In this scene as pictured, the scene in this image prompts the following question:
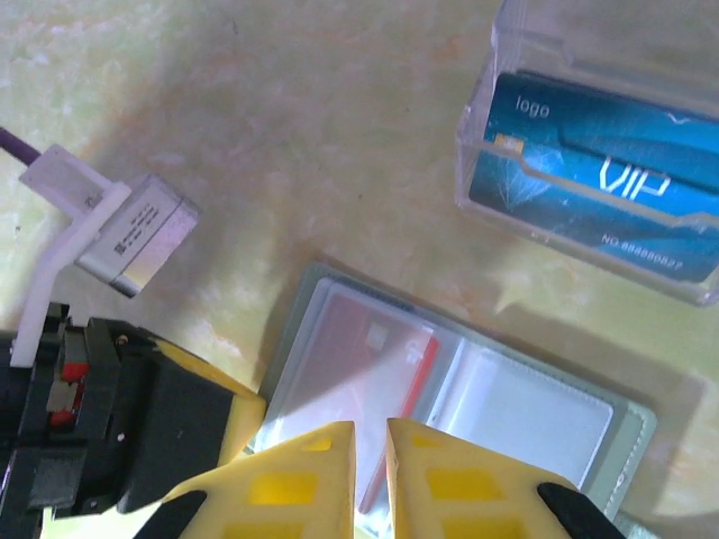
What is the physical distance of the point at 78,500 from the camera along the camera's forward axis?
6.15 inches

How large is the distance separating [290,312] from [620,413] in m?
0.149

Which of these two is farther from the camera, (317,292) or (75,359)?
(317,292)

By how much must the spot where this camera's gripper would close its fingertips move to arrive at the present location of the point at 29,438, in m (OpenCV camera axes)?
(-0.101, 0.014, 0.036)

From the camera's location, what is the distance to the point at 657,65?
6.85 inches

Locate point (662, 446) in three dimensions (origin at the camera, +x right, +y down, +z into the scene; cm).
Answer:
(11.2, 6.6, 16.2)

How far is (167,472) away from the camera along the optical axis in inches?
6.67

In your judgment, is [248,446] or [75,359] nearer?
[75,359]

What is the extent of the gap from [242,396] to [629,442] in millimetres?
154

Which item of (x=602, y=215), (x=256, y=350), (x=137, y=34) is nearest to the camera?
(x=602, y=215)

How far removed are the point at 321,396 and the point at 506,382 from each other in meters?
0.083

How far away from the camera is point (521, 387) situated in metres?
0.174

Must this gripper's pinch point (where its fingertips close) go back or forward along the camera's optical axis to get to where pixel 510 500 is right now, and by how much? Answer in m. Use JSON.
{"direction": "back", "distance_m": 0.033}

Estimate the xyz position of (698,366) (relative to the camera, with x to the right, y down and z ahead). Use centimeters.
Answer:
(12.4, 3.6, 16.0)

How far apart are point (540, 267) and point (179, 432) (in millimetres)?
161

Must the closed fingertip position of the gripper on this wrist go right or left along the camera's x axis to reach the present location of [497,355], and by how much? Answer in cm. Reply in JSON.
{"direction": "right", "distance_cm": 5.4}

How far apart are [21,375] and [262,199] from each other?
0.440 ft

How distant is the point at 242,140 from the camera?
248mm

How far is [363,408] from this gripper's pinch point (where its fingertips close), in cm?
10.7

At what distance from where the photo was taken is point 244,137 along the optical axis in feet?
0.810

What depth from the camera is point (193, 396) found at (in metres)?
0.172

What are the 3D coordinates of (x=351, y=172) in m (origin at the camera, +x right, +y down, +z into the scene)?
(-0.006, -0.049, 0.220)

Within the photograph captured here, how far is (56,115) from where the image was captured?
0.311 meters

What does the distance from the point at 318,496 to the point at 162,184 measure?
0.135 m

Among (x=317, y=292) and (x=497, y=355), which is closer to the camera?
(x=497, y=355)

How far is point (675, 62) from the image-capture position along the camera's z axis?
17.2cm

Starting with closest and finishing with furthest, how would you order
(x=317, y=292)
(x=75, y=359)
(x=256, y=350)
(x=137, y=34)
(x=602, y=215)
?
(x=75, y=359)
(x=602, y=215)
(x=317, y=292)
(x=256, y=350)
(x=137, y=34)
